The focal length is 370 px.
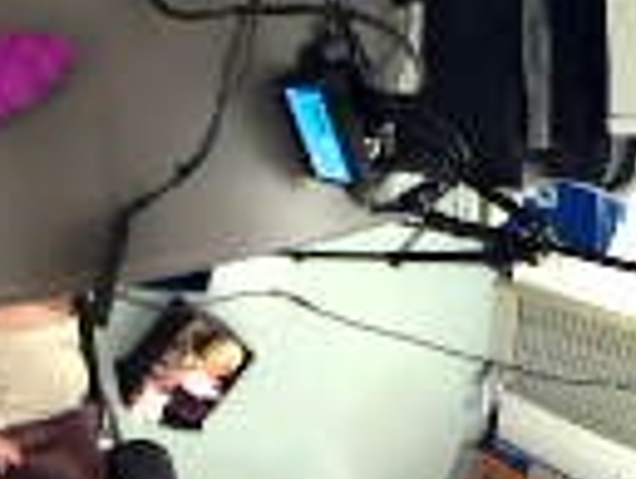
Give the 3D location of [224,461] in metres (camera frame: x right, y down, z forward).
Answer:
(-0.423, 1.072, 1.625)

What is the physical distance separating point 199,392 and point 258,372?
1.614 ft

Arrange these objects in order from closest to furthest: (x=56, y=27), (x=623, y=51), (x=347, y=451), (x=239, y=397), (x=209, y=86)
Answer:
1. (x=56, y=27)
2. (x=209, y=86)
3. (x=623, y=51)
4. (x=239, y=397)
5. (x=347, y=451)

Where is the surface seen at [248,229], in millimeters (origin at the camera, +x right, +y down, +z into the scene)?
(-77, -10, 417)

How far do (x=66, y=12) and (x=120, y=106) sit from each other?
102 millimetres

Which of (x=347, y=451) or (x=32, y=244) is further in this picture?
(x=347, y=451)

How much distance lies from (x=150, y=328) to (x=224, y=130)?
1.068 meters

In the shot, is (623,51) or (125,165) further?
(623,51)

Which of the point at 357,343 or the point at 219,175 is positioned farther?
the point at 357,343

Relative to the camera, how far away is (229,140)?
375 millimetres

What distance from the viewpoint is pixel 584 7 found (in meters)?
0.615

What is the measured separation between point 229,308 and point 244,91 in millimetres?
1135

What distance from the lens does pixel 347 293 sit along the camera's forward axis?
1756mm

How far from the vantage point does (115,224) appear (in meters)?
0.323

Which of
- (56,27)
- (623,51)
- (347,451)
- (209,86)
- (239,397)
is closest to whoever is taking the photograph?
(56,27)

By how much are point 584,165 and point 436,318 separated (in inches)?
66.59

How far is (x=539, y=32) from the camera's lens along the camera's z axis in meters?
0.638

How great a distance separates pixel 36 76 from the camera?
8.59 inches

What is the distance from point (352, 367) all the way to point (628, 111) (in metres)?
1.708

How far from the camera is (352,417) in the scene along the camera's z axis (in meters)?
2.077

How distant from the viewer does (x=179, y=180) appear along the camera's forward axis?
30.1cm

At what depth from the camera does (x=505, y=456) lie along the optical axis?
10.736 feet

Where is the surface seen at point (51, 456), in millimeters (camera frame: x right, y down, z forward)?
(-327, 294, 372)
